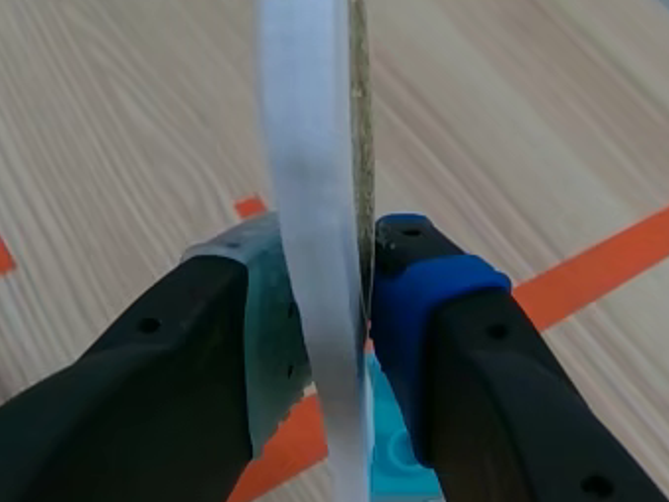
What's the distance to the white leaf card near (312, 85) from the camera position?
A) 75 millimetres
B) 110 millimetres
A) 75 millimetres
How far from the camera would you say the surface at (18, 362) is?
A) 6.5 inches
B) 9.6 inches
B) 9.6 inches
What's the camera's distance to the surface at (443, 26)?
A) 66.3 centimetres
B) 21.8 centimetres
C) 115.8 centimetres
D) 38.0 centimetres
D) 38.0 centimetres
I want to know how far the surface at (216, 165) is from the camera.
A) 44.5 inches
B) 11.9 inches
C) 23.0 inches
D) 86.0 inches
B) 11.9 inches
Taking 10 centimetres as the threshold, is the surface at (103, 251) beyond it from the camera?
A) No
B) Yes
B) Yes
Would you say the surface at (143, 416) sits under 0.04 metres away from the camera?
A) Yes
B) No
B) No
